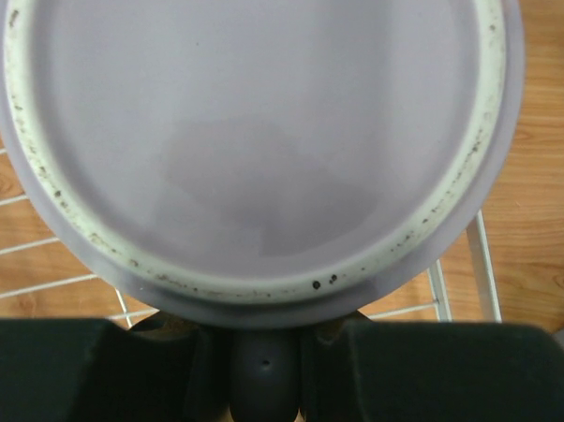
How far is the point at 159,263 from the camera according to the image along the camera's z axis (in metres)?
0.07

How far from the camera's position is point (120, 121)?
0.245ft

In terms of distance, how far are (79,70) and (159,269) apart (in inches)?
1.72

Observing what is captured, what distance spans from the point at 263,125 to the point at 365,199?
2.5cm

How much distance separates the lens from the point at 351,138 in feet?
0.24

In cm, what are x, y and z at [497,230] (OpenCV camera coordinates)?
(13.2, 1.2, 22.0)

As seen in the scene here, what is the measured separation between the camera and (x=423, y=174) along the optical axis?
0.238 feet

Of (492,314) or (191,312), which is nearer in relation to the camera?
(191,312)

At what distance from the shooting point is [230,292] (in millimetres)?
71

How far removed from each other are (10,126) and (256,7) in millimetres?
55

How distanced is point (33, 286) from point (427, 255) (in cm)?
28.6

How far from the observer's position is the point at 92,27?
2.92 inches

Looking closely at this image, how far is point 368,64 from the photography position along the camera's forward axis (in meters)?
0.07

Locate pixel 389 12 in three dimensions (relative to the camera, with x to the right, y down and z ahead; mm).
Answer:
(22, -40, 73)

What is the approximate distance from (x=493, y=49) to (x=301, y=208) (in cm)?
4.8

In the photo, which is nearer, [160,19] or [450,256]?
[160,19]

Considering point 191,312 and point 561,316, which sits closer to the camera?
point 191,312

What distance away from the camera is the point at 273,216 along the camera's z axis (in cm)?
7.2

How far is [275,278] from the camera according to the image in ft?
0.23

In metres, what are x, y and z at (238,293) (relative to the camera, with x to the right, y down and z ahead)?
(-0.008, 0.016, 0.071)

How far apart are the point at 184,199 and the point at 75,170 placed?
22 millimetres
